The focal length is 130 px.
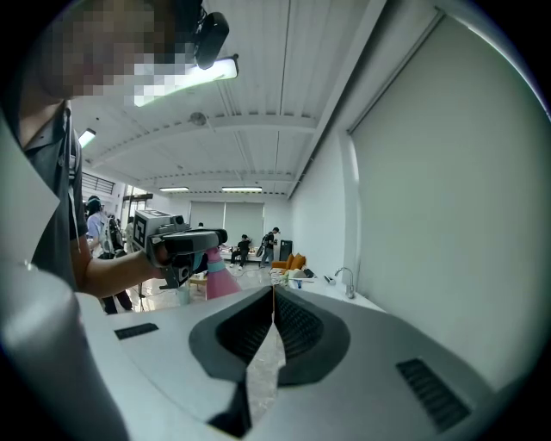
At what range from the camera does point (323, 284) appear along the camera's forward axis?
1221 millimetres

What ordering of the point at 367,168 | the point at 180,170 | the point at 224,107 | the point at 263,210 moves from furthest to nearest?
the point at 263,210 > the point at 180,170 > the point at 224,107 > the point at 367,168

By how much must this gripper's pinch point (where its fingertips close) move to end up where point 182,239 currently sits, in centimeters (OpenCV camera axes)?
(-14.3, -2.2, 7.7)

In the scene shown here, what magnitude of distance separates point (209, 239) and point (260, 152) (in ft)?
8.50

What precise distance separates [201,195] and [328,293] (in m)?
4.73

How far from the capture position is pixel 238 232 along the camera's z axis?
14.115 feet

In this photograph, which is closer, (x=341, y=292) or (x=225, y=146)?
(x=341, y=292)

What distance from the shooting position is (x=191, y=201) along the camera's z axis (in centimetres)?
425.9

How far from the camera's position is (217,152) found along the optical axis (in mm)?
2297

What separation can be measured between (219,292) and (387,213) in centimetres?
119.3

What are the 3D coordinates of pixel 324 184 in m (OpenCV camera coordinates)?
(0.689, -0.512, 1.771)

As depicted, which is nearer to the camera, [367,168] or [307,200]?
[367,168]

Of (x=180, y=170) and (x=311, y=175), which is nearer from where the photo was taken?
(x=311, y=175)

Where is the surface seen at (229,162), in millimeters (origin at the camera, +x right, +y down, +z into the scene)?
(-1054, -1320, 2730)

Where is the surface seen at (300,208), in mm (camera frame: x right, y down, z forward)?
(619, -310, 3191)

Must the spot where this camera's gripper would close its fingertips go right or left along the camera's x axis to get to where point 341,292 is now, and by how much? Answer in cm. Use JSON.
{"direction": "right", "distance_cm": 59.0}

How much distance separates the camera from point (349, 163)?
1259mm

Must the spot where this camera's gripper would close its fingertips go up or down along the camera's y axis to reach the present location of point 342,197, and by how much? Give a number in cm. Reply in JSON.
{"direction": "up", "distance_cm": 29.1}

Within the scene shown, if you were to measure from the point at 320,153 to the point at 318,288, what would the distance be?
189.4 cm

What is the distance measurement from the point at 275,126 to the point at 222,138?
3.312ft

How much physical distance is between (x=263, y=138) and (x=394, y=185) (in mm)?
1964

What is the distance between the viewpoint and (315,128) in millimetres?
1459

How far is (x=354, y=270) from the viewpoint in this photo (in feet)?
3.81

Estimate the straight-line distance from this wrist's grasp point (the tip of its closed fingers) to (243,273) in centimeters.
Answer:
378.9

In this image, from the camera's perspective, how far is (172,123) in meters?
1.37

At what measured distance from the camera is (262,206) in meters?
4.37

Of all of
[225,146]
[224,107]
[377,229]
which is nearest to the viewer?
[377,229]
